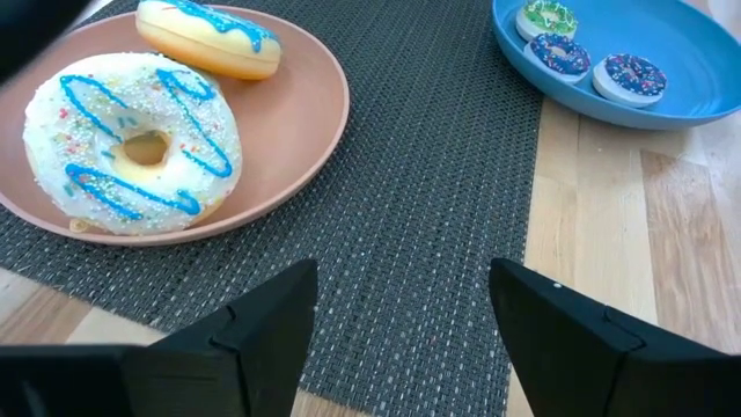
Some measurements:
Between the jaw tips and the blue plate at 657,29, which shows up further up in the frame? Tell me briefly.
The blue plate at 657,29 is further up in the frame.

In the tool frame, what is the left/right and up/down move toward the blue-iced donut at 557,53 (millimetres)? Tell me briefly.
Move the gripper 122 millimetres right and 71 millimetres up.

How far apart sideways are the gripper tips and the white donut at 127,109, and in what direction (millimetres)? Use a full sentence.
Relative to the jaws, the side-to-side position of the white donut at 127,109 is 110 millimetres left.

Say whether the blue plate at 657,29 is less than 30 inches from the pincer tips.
Yes

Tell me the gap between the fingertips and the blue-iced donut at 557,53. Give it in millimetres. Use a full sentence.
Distance from the claw tips to the blue-iced donut at 557,53 is estimated at 240 millimetres.

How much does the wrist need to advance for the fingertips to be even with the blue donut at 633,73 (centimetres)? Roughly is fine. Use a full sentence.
In the gripper's forward direction, the gap from the tips to the blue donut at 633,73 measures 19 centimetres.

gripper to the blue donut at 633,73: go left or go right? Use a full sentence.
The lateral correction needed for the blue donut at 633,73 is to the right.

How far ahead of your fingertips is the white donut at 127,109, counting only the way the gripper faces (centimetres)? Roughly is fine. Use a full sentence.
The approach-axis offset between the TCP and the white donut at 127,109 is 6 centimetres.

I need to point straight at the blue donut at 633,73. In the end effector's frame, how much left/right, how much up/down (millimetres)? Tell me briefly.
Shift 176 millimetres right and 58 millimetres up.

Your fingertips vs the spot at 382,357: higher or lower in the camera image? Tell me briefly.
In the camera image, the fingertips appear higher than the spot at 382,357.

